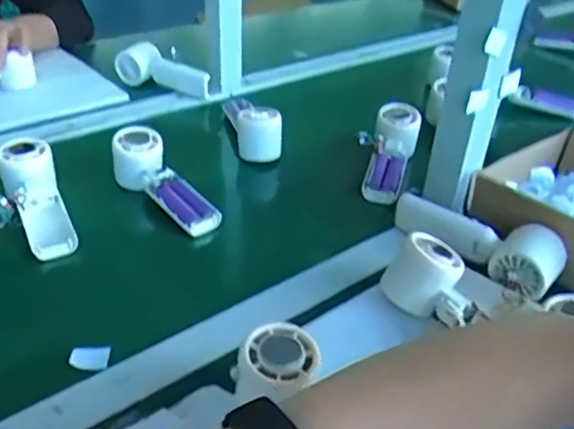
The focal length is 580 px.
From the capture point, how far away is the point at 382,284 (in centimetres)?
51.8

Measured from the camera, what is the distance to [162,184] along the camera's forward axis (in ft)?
2.119

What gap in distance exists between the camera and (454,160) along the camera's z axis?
0.616 m

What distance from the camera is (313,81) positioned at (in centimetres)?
125.4

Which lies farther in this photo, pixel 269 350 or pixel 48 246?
pixel 48 246

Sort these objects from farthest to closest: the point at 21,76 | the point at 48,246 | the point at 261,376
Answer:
1. the point at 21,76
2. the point at 48,246
3. the point at 261,376

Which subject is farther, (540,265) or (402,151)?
(402,151)

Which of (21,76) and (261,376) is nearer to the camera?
(261,376)

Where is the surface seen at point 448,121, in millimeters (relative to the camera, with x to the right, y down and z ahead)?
(163, -95, 591)

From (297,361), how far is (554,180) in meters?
0.452

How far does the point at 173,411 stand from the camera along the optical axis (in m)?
0.421

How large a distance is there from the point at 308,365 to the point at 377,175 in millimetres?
351

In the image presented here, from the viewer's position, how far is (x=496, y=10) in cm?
50.2

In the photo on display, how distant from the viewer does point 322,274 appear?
1.866 feet

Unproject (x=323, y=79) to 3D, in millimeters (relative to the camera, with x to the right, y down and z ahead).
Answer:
(77, -286, 1231)

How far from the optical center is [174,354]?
48.8cm

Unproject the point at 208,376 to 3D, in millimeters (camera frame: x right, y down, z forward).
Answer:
(-60, 125, 447)

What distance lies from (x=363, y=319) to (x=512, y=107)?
59.8 cm

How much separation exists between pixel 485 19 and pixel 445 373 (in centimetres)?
33.2

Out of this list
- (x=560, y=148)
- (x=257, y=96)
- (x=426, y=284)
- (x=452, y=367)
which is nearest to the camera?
(x=452, y=367)

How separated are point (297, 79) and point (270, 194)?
560 mm

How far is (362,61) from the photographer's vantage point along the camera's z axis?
44.99 inches

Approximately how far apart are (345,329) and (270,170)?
0.978 ft
